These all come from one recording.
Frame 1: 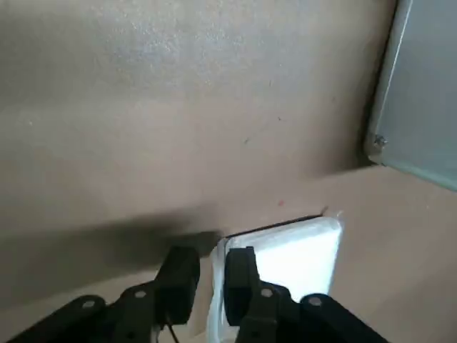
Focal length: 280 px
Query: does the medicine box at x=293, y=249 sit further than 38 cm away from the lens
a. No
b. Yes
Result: a
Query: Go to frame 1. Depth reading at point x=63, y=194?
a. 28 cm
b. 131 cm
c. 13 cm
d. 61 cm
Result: c
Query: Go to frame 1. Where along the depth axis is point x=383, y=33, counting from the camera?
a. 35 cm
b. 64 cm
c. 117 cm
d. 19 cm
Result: d
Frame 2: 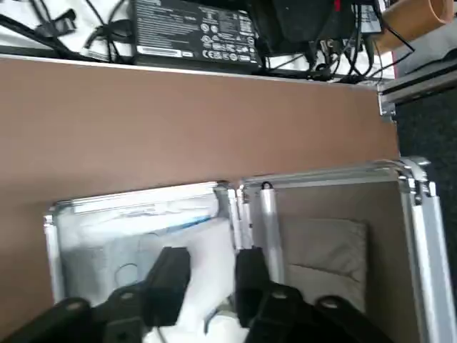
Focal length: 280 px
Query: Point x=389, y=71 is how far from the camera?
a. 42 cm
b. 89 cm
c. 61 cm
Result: c
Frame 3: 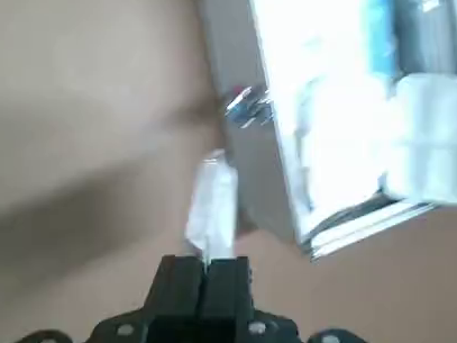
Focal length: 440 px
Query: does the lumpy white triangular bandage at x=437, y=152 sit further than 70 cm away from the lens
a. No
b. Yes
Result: a
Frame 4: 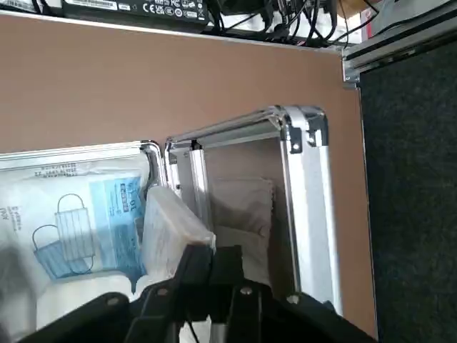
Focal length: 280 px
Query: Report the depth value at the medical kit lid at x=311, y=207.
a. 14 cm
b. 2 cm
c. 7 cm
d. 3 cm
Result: a
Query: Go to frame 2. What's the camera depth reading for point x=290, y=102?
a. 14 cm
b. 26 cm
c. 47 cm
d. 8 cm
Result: c
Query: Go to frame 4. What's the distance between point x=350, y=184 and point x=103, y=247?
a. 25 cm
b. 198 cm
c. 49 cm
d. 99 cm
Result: c
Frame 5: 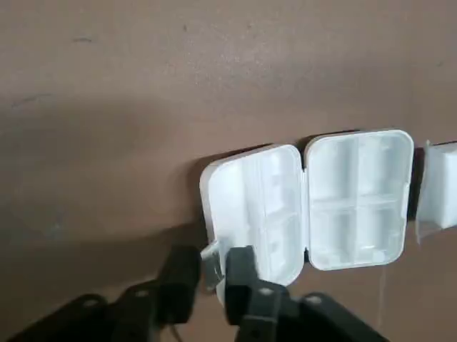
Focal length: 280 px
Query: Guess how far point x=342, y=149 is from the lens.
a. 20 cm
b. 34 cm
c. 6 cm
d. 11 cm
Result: a
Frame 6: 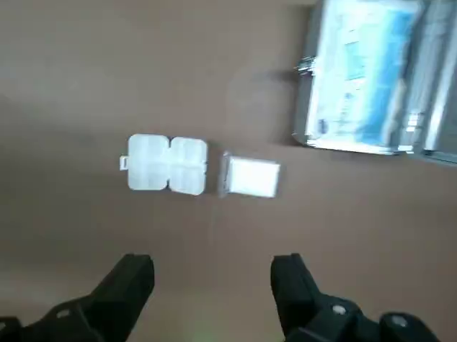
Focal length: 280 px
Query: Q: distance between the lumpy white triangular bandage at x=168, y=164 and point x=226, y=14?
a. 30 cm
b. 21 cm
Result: a
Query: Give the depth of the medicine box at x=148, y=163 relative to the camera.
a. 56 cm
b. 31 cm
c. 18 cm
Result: a
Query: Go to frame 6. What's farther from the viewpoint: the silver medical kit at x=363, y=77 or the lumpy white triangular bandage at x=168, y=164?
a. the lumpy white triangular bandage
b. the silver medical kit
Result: a
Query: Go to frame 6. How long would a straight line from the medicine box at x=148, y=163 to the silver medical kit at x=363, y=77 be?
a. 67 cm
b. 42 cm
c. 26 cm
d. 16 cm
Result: b
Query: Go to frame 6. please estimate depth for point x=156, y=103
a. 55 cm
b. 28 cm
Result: a
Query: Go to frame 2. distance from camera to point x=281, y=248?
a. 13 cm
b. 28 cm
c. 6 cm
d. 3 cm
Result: b
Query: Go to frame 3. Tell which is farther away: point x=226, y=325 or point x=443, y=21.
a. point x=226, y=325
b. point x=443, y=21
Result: b
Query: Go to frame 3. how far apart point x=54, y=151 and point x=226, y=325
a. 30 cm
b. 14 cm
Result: a
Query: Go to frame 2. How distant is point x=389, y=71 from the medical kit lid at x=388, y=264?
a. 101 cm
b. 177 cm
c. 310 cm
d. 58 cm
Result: d
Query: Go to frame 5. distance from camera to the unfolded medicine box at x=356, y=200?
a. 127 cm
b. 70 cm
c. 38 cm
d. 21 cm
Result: d
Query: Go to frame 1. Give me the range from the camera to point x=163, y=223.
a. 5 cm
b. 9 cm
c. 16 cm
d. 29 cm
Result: c
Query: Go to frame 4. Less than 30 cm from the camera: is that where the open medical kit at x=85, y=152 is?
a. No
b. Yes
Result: b
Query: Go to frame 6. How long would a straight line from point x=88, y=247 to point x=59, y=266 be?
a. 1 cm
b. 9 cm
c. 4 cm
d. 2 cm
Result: b
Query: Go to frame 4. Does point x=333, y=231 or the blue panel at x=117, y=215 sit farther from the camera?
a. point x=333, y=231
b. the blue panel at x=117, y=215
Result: b
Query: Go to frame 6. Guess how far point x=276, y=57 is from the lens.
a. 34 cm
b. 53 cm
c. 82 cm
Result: b
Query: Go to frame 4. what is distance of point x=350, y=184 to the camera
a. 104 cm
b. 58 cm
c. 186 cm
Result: b
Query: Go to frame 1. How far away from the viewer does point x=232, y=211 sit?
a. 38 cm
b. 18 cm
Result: b
